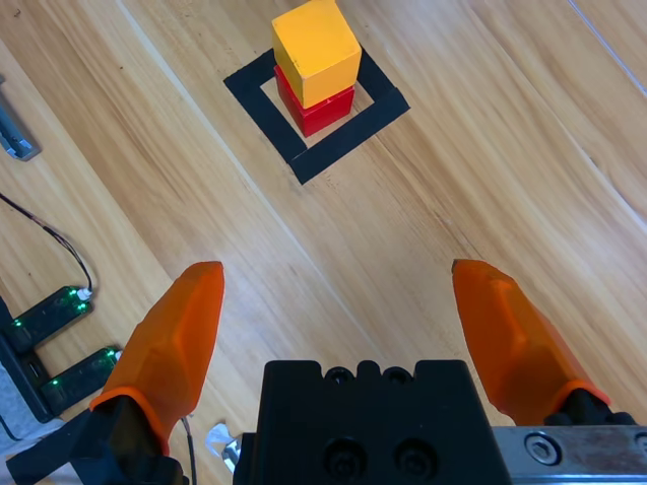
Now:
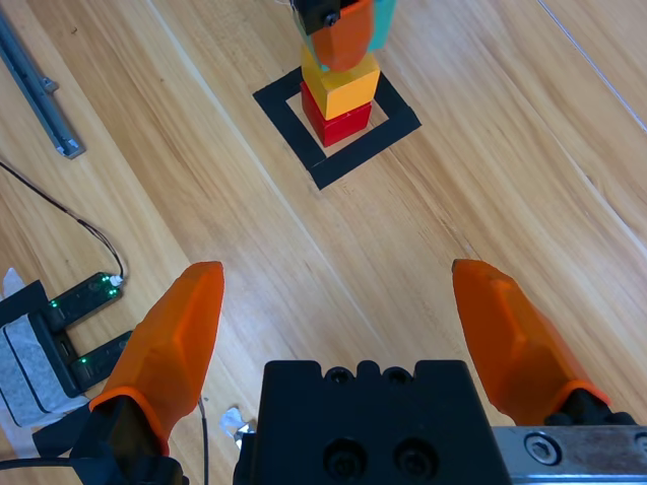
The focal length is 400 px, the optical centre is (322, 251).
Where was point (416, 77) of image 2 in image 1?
[404, 54]
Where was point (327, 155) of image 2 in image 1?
[308, 146]
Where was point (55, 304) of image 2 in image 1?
[19, 323]
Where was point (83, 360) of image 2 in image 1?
[55, 382]
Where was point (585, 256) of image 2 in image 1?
[589, 245]
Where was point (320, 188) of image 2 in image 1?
[302, 182]
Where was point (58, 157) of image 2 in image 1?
[10, 160]
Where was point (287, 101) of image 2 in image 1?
[262, 87]
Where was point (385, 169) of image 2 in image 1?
[372, 159]
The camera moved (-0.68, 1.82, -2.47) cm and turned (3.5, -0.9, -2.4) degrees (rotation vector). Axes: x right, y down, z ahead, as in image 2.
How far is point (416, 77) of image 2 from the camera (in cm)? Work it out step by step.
Same point in image 1: (404, 54)
Lens distortion: small
With the camera's turn undone = (404, 54) rotated by (-3.5, 0.9, 2.4) degrees = (416, 86)
Disparity in y = 86 - 77 = 9 px, too small to triangulate
Estimated depth: about 33.8 cm
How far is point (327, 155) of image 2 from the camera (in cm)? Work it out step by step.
Same point in image 1: (308, 146)
Lens distortion: small
With the camera's turn undone = (308, 146) rotated by (-3.5, 0.9, 2.4) degrees = (318, 171)
Disparity in y = 171 - 155 = 16 px
Pixels from centre = 171 - 251 = -80 px
Depth = (focal length * move down - pixels from centre * move ahead) / disparity = (400 * 1.82 - (-80) * (-2.47)) / 16 = (728 - 197.6) / 16 = 530.4 / 16 = 33.1 cm
